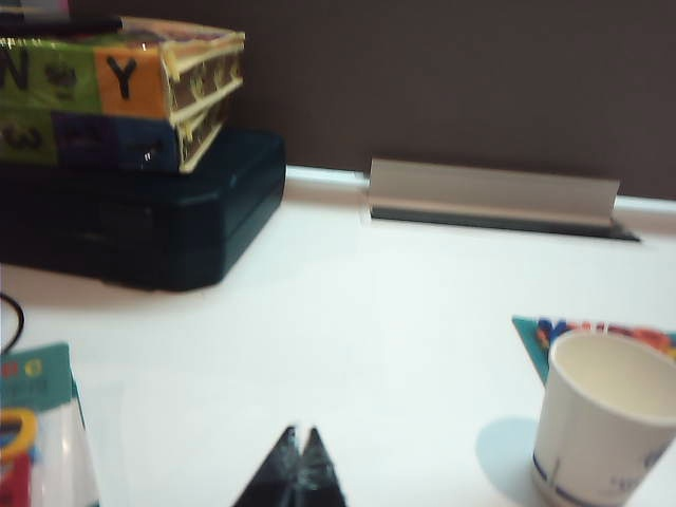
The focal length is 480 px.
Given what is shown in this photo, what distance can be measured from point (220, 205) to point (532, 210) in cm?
49.3

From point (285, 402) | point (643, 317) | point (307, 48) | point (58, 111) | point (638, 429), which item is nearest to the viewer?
point (638, 429)

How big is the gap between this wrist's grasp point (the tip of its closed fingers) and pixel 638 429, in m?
0.206

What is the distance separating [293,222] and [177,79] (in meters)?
0.239

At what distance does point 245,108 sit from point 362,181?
0.670 ft

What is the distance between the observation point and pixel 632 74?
26.22 inches

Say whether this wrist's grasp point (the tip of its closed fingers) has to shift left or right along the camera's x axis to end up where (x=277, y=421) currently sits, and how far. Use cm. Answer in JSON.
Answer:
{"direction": "left", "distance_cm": 3.6}

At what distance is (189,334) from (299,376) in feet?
0.326

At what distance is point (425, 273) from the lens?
0.518 m

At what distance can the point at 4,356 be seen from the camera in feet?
0.962

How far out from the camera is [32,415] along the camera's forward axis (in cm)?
24.9

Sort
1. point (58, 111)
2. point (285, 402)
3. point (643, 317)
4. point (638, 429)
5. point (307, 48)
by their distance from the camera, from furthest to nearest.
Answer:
point (307, 48)
point (643, 317)
point (58, 111)
point (285, 402)
point (638, 429)

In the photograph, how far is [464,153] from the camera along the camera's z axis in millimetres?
720

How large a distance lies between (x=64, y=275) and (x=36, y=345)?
0.105 metres

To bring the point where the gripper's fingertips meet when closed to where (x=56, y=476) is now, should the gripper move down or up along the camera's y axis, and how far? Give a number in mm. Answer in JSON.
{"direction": "down", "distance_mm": 70}

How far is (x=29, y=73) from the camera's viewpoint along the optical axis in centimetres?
38.0

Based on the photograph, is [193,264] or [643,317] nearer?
[193,264]

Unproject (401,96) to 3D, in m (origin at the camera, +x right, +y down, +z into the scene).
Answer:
(0.077, -0.224, 0.678)

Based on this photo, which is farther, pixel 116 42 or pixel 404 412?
pixel 116 42

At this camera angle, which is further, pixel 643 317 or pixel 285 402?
pixel 643 317

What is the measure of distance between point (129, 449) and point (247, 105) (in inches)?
20.32

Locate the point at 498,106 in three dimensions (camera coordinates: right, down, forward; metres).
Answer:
(0.215, -0.212, 0.686)

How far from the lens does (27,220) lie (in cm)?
42.1

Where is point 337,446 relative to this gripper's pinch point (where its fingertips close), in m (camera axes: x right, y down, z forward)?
(0.003, 0.082, 0.207)

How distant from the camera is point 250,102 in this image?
683 millimetres

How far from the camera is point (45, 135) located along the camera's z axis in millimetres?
415

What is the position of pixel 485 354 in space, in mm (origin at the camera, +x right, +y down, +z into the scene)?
(115, 83, 400)
